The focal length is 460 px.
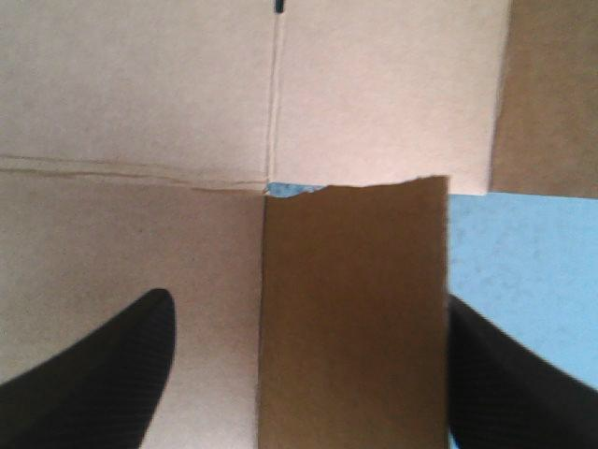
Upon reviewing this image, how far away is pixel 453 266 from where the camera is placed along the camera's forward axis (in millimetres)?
224

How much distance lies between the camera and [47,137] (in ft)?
0.480

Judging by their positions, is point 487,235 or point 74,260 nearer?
point 74,260

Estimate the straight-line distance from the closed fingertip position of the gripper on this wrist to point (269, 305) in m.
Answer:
0.049

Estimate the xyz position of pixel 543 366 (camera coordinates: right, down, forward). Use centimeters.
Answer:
(4.5, 3.0, 8.6)

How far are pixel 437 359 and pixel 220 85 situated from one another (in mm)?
120

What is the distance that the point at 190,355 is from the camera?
0.562 ft

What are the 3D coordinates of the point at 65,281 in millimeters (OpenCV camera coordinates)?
(-76, 26, 152)

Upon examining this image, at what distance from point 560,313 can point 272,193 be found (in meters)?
0.184

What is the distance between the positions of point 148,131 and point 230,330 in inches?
3.12

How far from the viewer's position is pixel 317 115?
0.186 metres

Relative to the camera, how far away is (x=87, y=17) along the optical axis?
14.9cm

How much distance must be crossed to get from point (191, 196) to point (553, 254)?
19.7 centimetres

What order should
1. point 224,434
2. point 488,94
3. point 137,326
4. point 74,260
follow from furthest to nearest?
1. point 488,94
2. point 224,434
3. point 74,260
4. point 137,326

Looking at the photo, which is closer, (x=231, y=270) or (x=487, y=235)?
(x=231, y=270)

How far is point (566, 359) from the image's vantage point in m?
0.261

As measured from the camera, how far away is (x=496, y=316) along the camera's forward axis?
0.237m

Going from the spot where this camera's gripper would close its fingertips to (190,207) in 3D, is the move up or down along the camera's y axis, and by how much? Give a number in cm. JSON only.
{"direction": "up", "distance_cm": 3.1}

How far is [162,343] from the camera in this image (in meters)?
0.109

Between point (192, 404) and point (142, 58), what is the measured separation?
0.413 ft

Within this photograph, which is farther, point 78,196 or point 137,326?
point 78,196

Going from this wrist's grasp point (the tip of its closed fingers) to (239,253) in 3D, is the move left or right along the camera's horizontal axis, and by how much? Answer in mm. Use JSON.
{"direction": "left", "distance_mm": 23}

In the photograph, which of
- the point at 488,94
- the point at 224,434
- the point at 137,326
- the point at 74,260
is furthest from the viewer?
the point at 488,94

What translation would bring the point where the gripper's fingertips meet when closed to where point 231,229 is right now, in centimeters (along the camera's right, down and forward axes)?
(-2.6, -2.2, 5.0)

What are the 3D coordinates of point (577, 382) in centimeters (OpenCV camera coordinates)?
(4.9, 3.1, 8.1)

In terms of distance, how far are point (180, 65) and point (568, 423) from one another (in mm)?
149

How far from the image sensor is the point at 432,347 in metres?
0.095
